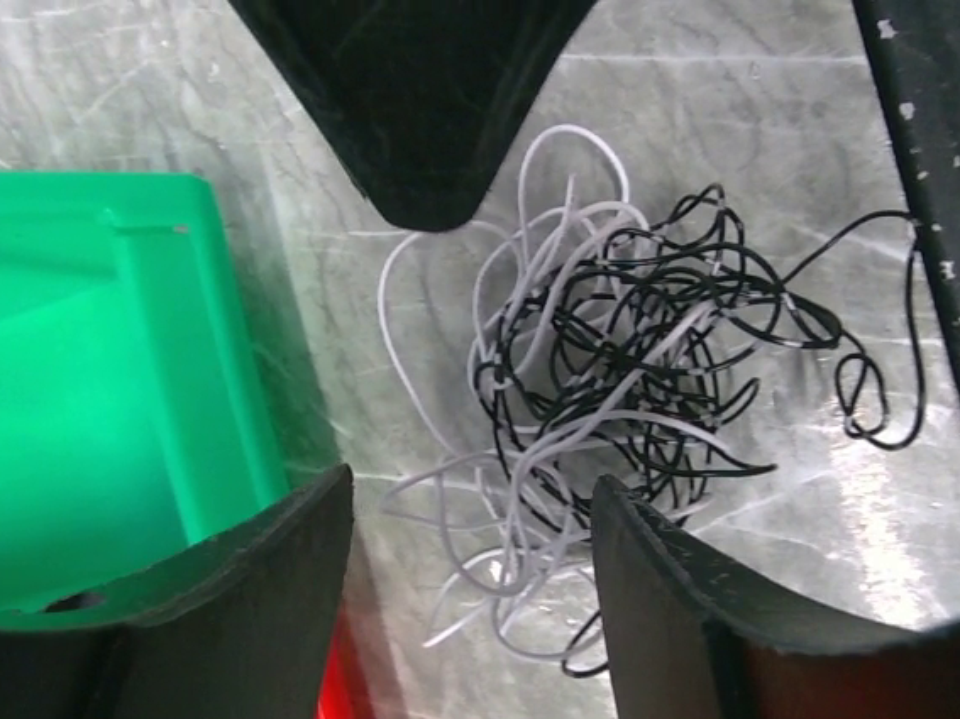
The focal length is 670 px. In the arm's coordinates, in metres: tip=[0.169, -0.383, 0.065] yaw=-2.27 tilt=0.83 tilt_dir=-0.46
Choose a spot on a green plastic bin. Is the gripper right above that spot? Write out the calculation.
Green plastic bin: pixel (117, 435)
Spot straight below the gripper: (512, 462)
Offset right in the picture ~ -0.143 m
Offset up in the picture ~ 0.001 m
Picture right, in the arm's axes = (cos(yaw), sin(yaw)) = (cos(-2.27), sin(-2.27)) = (-0.644, -0.765)
Picture up, in the arm's axes = (-sin(yaw), cos(yaw)) = (0.765, -0.644)
Move = offset right * picture right + offset up * picture up = -0.143 * (-0.644, -0.765) + 0.001 * (0.765, -0.644) = (0.093, 0.109) m
Target = tip + move = (0.169, -0.383) + (0.093, 0.109) = (0.262, -0.274) m
Length of the move = sqrt(0.093**2 + 0.109**2) = 0.143 m
Lined up (within 0.02 m)? 0.143 >= 0.02, so no
